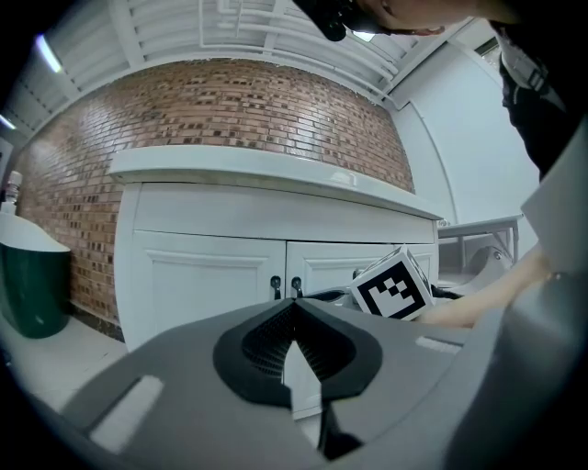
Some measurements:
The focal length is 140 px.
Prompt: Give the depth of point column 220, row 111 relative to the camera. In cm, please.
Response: The camera is 68.8 centimetres from point column 220, row 111.

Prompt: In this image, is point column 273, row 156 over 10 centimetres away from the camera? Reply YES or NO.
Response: YES.

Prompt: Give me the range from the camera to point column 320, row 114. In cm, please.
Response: The camera is 94.1 centimetres from point column 320, row 114.

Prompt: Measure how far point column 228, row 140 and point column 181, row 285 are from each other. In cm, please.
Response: 83.7 centimetres

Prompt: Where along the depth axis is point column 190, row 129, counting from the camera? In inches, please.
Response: 24.4 inches, roughly.

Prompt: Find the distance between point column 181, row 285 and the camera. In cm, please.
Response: It's roughly 18.6 centimetres from the lens.

